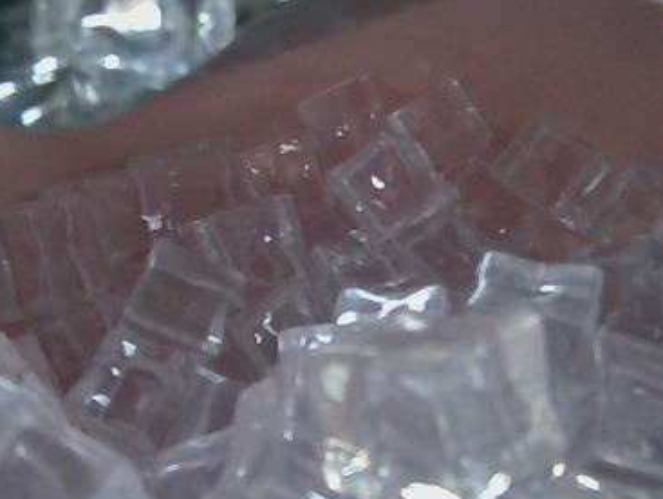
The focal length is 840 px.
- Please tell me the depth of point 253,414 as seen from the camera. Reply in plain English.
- Its depth is about 14.4cm.
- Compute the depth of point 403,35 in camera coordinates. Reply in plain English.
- Around 23.6cm.
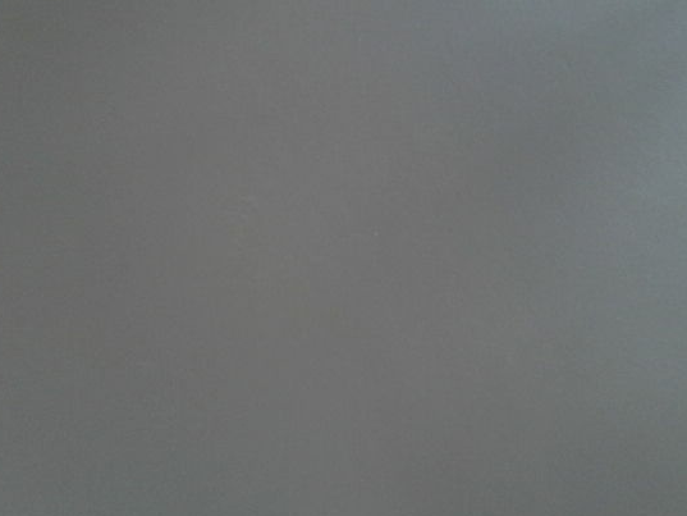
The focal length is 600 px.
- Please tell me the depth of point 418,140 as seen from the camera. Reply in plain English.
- Its depth is about 32.2cm.
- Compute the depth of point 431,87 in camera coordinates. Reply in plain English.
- Around 32.1cm.
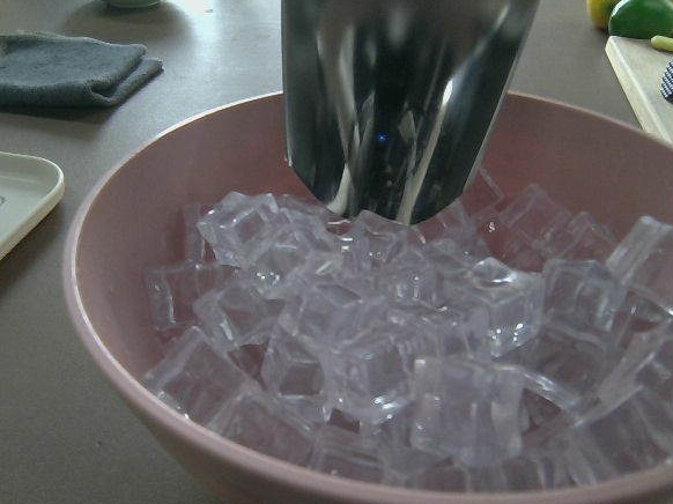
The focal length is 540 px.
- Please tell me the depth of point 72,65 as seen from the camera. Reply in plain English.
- Its depth is about 45.7cm.
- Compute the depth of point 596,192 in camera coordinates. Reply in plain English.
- Around 21.5cm.
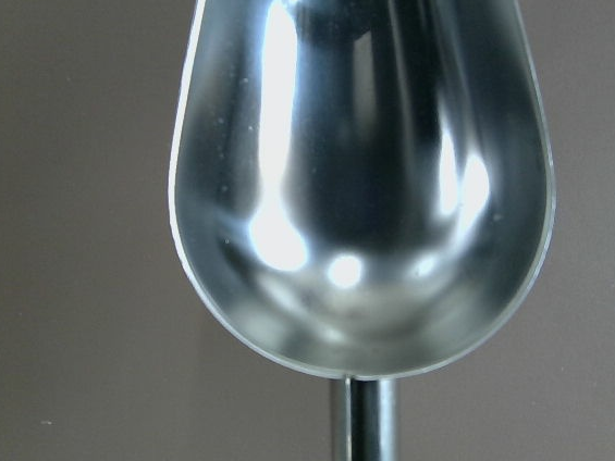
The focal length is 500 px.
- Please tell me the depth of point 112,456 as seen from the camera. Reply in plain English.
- Its depth is about 29.7cm.
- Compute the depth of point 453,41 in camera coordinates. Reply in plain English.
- Around 16.3cm.
